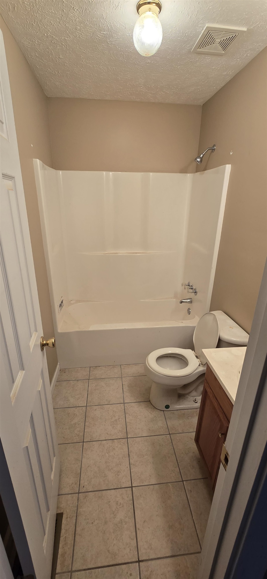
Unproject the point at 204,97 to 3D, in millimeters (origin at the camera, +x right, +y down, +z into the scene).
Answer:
(632, -1706, 2254)

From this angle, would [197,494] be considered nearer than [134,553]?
No

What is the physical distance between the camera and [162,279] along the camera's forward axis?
2988mm

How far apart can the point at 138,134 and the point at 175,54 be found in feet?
3.07

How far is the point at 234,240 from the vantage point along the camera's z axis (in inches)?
75.0

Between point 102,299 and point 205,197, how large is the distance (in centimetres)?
154

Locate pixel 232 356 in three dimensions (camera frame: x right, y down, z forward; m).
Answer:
(0.53, 0.36, 1.35)

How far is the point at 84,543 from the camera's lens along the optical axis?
122 cm

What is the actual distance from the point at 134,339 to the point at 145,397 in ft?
1.71

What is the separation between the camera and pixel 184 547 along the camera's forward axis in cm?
122

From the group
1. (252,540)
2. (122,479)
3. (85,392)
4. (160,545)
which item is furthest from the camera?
(85,392)

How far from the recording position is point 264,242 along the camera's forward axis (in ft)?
5.11

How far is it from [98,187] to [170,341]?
173cm

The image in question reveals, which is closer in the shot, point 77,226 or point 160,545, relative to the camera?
point 160,545

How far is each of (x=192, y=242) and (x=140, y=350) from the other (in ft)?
4.07

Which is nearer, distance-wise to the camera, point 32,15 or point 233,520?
point 233,520

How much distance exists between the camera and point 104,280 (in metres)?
2.92

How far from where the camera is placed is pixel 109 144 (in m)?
2.51

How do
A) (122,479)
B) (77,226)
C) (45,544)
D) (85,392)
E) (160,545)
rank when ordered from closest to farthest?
(45,544) → (160,545) → (122,479) → (85,392) → (77,226)

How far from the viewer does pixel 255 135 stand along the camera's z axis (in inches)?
63.9

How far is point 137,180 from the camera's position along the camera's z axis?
8.70 ft

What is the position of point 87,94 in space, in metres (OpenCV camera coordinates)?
(-0.41, -1.71, 2.23)

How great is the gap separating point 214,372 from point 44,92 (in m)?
2.58
